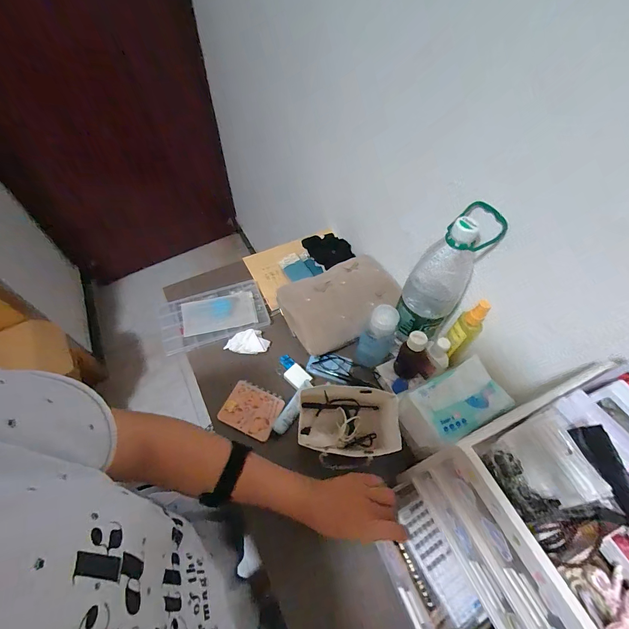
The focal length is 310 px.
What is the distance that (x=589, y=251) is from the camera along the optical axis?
60.2 cm

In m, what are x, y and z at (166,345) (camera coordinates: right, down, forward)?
(-0.302, 0.063, 0.636)

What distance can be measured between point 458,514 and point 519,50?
0.56 m

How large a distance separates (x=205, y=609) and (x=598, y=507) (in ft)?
1.20

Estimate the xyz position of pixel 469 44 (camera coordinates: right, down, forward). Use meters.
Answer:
(0.171, -0.298, 0.344)

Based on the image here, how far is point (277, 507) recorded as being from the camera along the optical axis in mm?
389

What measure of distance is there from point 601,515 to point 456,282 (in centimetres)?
30.9

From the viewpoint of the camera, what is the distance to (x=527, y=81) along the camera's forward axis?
1.351ft

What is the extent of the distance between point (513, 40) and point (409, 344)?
1.349ft

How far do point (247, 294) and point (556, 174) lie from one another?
63.8cm

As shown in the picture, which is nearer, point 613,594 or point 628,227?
point 613,594

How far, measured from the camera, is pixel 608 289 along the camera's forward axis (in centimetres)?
60.5

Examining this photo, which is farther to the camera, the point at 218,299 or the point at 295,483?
the point at 218,299

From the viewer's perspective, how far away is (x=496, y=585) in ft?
1.13

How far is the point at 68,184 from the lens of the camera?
1053 mm

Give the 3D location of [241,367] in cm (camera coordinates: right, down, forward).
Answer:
(-14.8, 10.8, 63.3)

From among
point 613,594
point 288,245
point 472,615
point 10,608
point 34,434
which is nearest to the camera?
point 10,608

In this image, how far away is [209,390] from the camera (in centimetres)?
61.4

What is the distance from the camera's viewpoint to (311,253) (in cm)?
81.3

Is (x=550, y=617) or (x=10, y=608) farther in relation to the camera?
(x=550, y=617)

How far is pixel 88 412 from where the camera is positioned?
0.27 meters

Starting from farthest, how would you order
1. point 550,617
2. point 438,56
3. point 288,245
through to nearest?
1. point 288,245
2. point 438,56
3. point 550,617

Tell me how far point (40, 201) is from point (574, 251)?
1.68m
